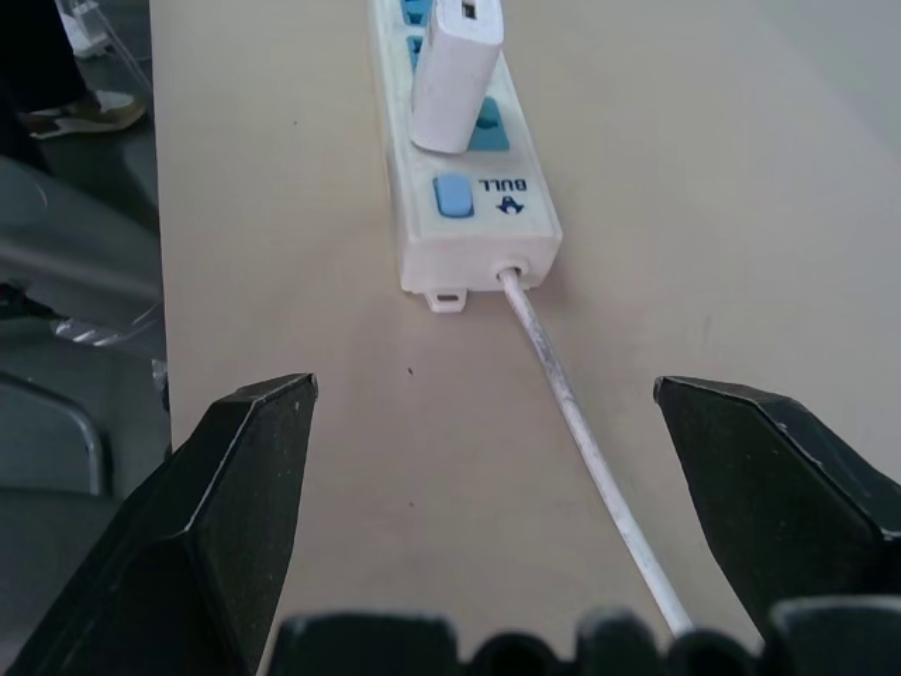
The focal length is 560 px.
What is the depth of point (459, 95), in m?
0.175
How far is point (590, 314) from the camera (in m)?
0.210
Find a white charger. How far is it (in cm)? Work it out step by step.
Location: (455, 58)
Endpoints: (418, 63), (489, 82)
Apparent span = sqrt((489 - 418)**2 + (82 - 63)**2) = 73 px
Physical span ~ 2.3 cm
Depth = focal length * physical span / apparent span = 560 * 2.3 / 73 = 17.6 cm
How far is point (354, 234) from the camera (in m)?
0.220
